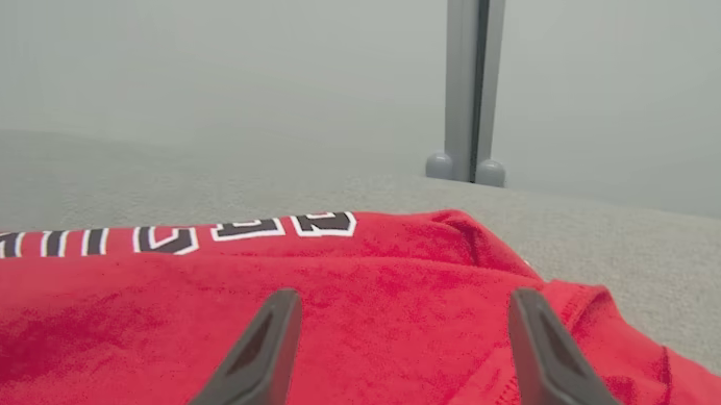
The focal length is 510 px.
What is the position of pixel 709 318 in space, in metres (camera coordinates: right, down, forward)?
(0.175, 0.058, 0.242)

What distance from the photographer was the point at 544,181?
2.275 ft

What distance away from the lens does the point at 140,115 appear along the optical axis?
3.046ft

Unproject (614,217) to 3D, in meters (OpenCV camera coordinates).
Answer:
(0.174, 0.010, 0.344)

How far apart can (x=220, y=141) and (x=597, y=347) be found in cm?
79.2

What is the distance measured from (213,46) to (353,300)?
707 millimetres

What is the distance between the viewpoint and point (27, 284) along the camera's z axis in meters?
0.17

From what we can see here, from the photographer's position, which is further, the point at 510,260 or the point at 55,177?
the point at 55,177

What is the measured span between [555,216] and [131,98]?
0.80m

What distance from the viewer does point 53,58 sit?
940 mm

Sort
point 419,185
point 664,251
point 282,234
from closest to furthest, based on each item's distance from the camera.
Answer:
1. point 282,234
2. point 664,251
3. point 419,185

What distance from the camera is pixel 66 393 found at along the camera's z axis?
157mm

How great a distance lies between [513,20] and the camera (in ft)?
2.03

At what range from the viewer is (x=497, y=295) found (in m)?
0.18

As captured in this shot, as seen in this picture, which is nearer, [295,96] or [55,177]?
[55,177]

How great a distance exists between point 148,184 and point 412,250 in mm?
283

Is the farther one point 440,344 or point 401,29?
point 401,29

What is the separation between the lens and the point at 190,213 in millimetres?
356

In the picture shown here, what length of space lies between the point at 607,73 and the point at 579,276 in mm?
410

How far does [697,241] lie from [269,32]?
0.61 metres

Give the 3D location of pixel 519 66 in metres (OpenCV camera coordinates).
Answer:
(0.195, -0.166, 0.640)

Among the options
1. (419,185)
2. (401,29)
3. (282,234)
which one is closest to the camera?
(282,234)

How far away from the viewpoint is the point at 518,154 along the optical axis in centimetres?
69.4
